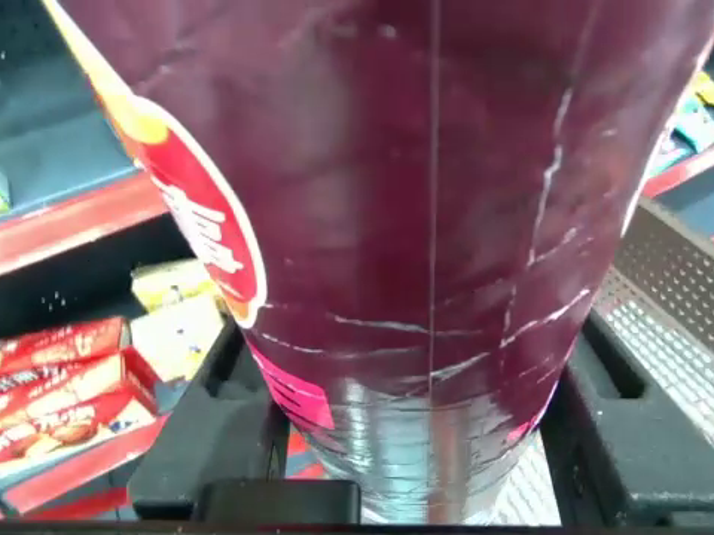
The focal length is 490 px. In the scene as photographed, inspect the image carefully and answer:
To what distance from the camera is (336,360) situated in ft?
0.210

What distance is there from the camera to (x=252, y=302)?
0.199ft

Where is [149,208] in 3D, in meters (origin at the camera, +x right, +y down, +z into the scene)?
(-0.195, -0.055, 0.466)

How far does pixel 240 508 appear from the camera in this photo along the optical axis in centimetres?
6.5

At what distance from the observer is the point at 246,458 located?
0.074 metres

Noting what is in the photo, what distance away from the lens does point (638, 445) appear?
2.71 inches

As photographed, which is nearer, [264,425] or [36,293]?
[264,425]

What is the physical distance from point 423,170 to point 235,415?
57 mm

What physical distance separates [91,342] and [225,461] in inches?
28.25

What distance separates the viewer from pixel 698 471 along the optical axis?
0.065m

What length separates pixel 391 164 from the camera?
0.138ft

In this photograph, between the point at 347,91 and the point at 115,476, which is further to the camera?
the point at 115,476

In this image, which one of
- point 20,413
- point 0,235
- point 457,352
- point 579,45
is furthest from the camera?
point 20,413

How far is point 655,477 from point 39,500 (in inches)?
33.95

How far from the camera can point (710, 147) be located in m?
0.926

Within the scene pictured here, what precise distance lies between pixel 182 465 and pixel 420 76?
0.210ft

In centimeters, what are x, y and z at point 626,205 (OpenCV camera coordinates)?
(3.0, -0.7, 5.3)

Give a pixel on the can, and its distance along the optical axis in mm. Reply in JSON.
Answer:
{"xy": [421, 222], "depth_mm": 46}
